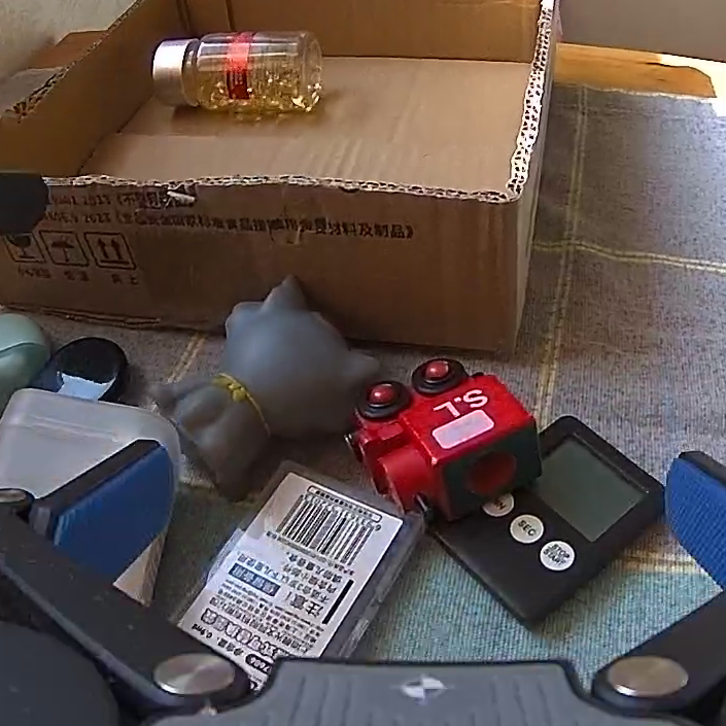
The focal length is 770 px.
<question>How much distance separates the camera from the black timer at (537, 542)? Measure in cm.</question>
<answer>23.4</answer>
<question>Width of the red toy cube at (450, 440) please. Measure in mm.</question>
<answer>54</answer>
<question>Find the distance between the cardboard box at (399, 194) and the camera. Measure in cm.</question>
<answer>25.7</answer>
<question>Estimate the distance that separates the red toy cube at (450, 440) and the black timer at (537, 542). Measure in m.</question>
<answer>0.044</answer>
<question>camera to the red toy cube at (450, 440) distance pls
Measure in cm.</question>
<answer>23.4</answer>
